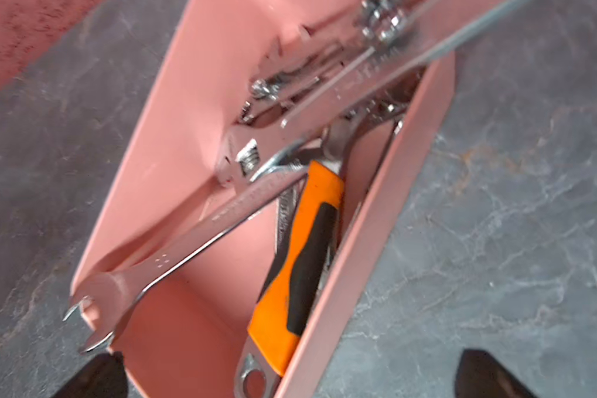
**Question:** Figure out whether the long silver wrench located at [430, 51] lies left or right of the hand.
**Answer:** Right.

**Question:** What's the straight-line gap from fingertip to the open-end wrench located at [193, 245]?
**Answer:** About 15.6 centimetres.

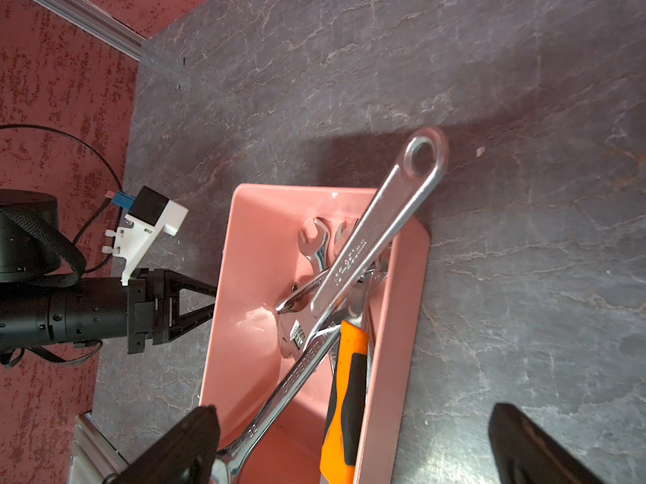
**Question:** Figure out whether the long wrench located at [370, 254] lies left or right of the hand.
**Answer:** Right.

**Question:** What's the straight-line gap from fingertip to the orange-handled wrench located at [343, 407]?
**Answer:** About 11.5 centimetres.

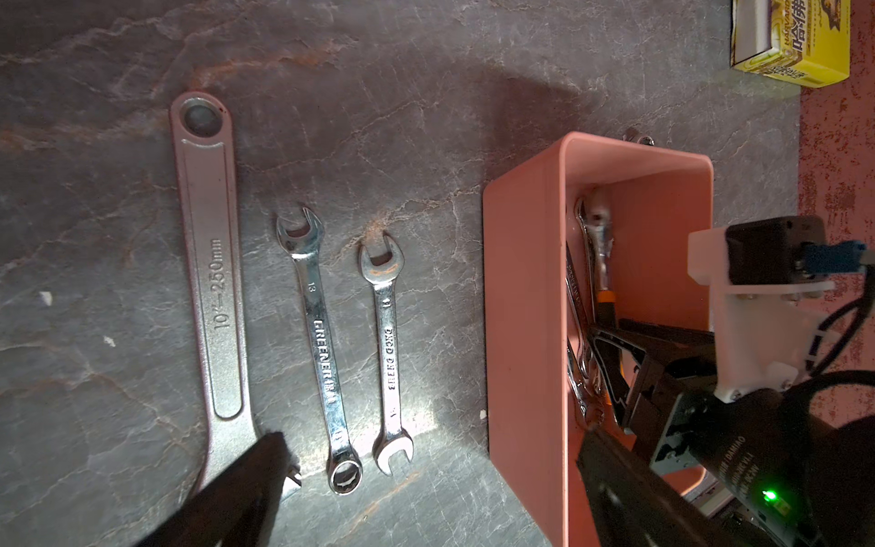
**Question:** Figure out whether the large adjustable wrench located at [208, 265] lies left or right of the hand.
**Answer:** Left.

